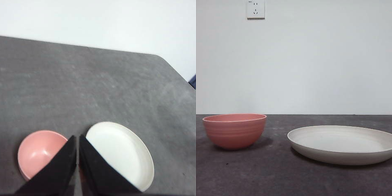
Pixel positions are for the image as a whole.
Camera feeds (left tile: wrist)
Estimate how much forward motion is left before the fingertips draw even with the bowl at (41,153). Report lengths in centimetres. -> roughly 26.2 cm
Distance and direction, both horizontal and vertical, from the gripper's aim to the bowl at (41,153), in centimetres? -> left: 8.5 cm, then down: 21.0 cm
